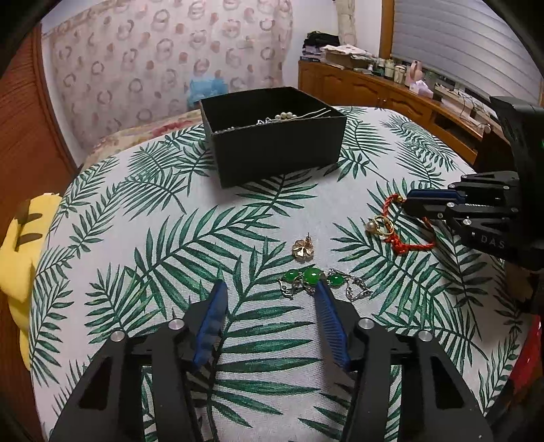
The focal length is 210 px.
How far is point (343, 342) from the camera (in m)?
0.069
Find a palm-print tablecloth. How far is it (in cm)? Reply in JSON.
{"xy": [143, 218], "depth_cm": 16.8}
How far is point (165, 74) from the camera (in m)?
1.292
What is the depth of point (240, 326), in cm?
11.3
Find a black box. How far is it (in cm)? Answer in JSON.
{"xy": [275, 150], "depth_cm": 17.3}
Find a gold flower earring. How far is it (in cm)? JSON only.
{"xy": [302, 250], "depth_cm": 14.2}
